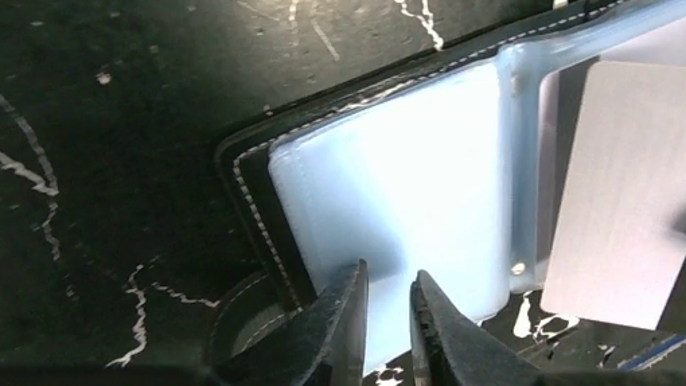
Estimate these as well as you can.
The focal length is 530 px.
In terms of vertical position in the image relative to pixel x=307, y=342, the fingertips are further up.
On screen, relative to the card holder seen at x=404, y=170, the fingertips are lower.
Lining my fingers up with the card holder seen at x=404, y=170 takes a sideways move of 5 millimetres right.
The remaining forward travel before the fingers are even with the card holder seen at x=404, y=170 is 14 millimetres.
